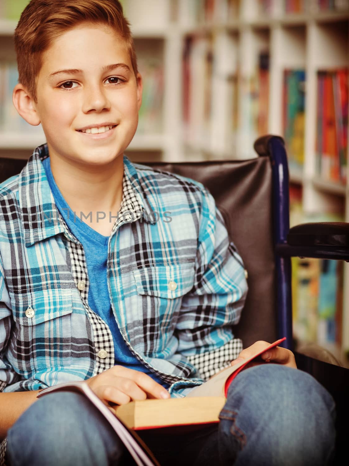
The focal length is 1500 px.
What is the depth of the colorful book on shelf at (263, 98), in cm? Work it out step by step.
Opposite edges: (263, 50), (262, 135)
True span ≈ 14.9 cm
Apparent span = √((263 − 262)² + (135 − 50)²) = 85 px
Depth = focal length × true span ÷ apparent span = 1500 × 14.9 ÷ 85 = 262.9 cm
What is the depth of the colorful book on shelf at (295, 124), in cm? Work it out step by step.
Opposite edges: (294, 69), (294, 165)
True span ≈ 15.9 cm
Apparent span = 165 − 69 = 96 px
Depth = focal length × true span ÷ apparent span = 1500 × 15.9 ÷ 96 = 248.4 cm
